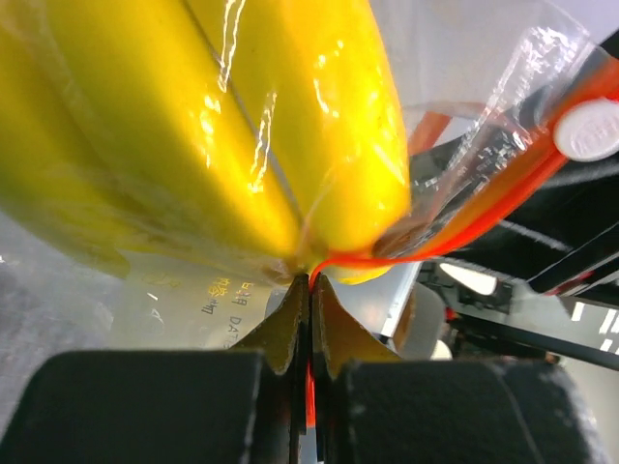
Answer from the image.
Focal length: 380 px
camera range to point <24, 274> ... 26.4 centimeters
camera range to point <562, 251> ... 14.6 centimeters
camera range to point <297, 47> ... 8.2 centimeters
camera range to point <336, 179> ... 10.4 centimeters
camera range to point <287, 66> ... 8.4 centimeters
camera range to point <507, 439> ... 3.1 centimeters
